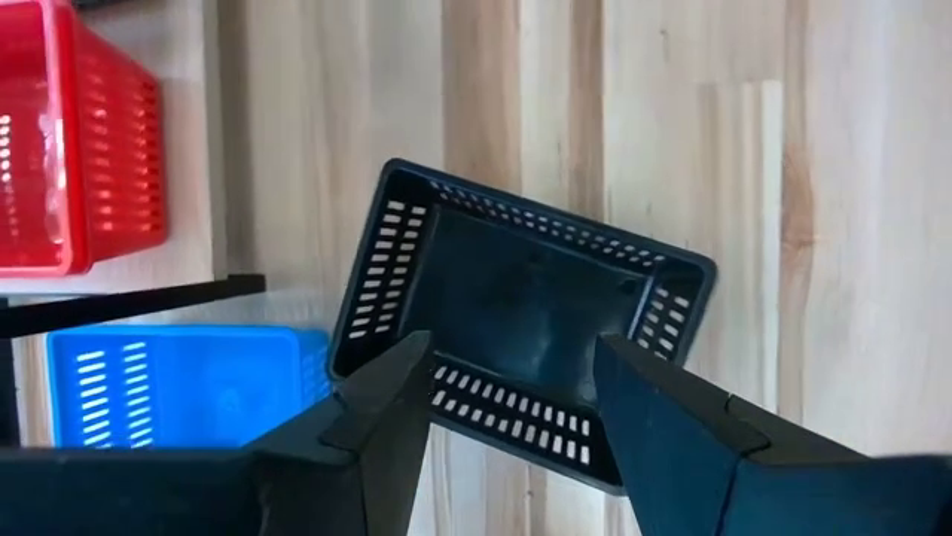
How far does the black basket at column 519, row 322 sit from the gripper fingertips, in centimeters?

about 16.6 centimeters

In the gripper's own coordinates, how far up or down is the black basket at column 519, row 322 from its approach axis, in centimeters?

6.5 centimeters down

